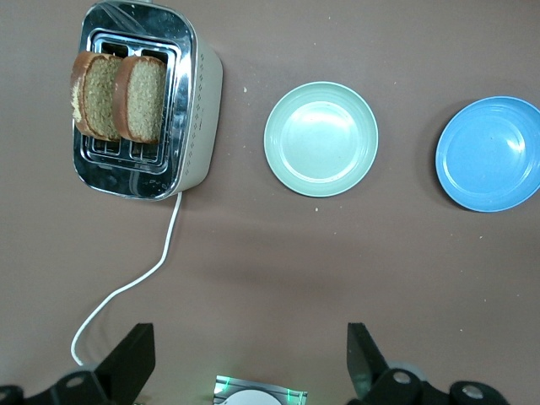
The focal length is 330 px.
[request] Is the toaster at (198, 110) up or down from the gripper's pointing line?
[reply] Up
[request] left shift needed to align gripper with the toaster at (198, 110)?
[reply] Yes
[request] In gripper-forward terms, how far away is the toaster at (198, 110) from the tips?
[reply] Approx. 31.0 cm
